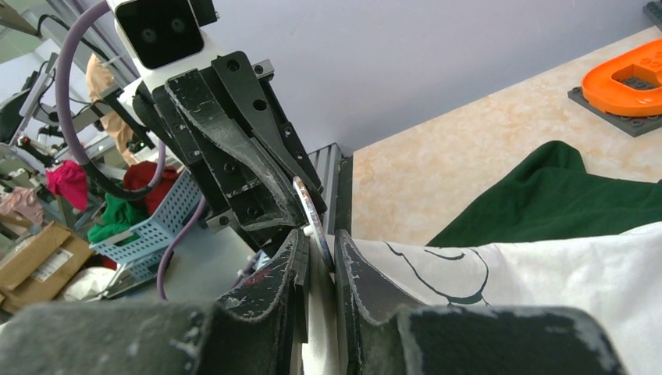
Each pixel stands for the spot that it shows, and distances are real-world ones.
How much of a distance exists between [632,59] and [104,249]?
1.008m

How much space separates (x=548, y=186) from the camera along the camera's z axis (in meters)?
0.365

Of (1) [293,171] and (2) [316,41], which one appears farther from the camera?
(2) [316,41]

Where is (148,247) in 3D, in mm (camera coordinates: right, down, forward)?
(-406, 127, 745)

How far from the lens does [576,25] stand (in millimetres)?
568

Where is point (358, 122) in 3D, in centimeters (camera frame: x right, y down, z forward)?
(5.7, -14.2, 71.0)

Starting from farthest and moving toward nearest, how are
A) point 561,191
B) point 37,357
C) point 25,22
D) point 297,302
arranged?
point 25,22 > point 561,191 > point 297,302 > point 37,357

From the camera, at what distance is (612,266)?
26.6 centimetres

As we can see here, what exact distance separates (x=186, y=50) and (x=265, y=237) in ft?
0.431

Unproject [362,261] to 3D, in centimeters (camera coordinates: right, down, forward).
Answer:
(1.0, 2.2, 10.4)

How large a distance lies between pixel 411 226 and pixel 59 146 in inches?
118.64

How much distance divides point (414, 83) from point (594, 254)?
0.459 metres

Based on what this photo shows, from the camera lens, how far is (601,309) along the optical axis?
0.848 feet

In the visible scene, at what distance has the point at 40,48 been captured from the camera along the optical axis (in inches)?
113.55

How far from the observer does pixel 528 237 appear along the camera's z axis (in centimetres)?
33.2

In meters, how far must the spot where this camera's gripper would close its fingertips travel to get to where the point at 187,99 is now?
0.114

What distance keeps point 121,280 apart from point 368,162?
59.8 centimetres

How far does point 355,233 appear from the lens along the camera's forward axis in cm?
50.0

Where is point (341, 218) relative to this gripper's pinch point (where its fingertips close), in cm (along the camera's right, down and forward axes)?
(2.0, 2.6, 40.0)

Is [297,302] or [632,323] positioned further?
[632,323]

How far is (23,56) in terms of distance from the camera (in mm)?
2833

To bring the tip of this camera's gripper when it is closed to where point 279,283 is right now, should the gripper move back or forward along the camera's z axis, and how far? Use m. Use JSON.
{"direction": "back", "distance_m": 0.063}

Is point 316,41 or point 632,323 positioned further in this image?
point 316,41

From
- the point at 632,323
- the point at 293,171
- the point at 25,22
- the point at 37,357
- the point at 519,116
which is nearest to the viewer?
the point at 37,357

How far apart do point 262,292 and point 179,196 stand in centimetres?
76.4

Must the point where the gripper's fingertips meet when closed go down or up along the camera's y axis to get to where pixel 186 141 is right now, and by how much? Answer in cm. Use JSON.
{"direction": "up", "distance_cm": 5.0}

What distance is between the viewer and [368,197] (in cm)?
54.7
